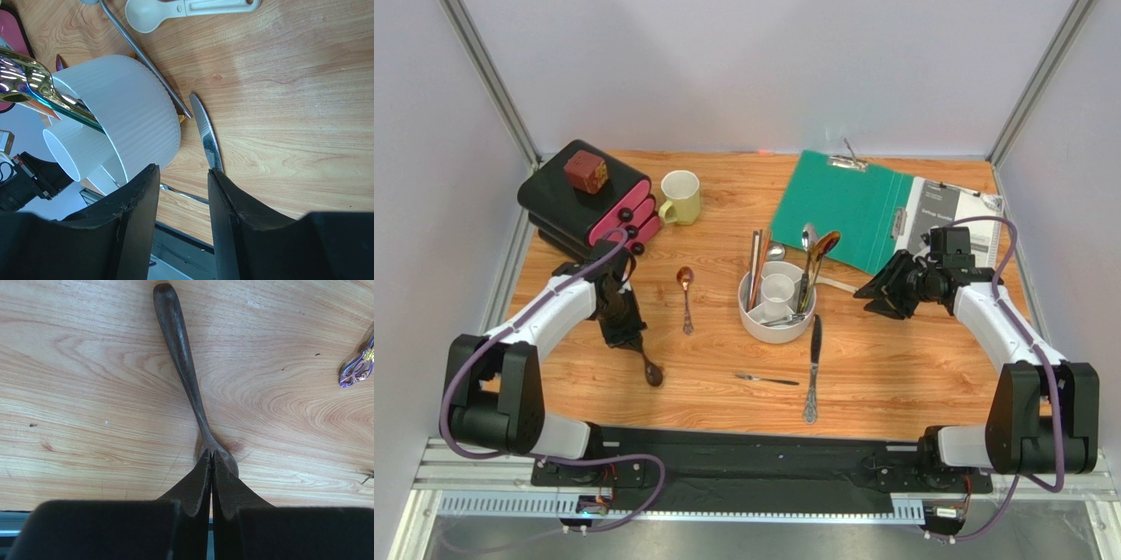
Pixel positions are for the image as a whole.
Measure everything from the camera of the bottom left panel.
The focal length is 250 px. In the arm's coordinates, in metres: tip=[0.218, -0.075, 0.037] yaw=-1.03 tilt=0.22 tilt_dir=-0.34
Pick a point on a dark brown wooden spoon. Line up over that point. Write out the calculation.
Dark brown wooden spoon: at (180, 344)
Going straight down, the gripper lands at: (205, 421)
Gap right in the image: about -0.012 m
Gap up in the image: about 0.057 m
Image right, in the arm's axes = (cos(yaw), sin(yaw)) = (cos(-1.03), sin(-1.03)) = (0.515, -0.857)
Image up, in the arm's axes = (-sin(yaw), cos(yaw)) = (0.857, 0.515)
Move = gap right * image right + gap up * image up = -0.012 * (0.515, -0.857) + 0.057 * (0.857, 0.515) = (0.043, 0.040) m
Target = tip + move = (0.218, -0.075) + (0.043, 0.040) = (0.261, -0.035) m
Distance to move = sqrt(0.043^2 + 0.040^2) = 0.059 m
Lined up before the move (within 0.02 m)? 0.059 >= 0.02, so no
